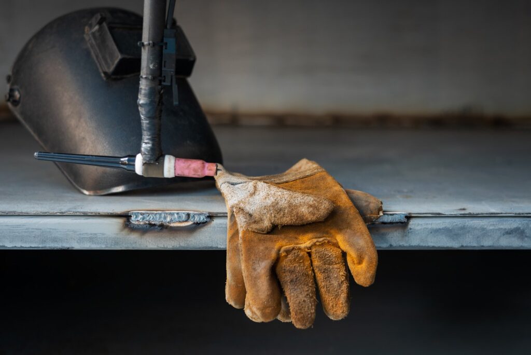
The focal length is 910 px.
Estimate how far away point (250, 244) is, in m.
0.890
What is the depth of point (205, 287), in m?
1.265
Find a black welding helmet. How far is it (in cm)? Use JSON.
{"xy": [103, 97], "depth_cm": 112.5}
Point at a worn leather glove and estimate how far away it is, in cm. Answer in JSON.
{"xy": [290, 241], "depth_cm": 90.3}
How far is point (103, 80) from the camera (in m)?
1.139
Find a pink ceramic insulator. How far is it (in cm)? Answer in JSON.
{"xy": [194, 168], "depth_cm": 102.6}
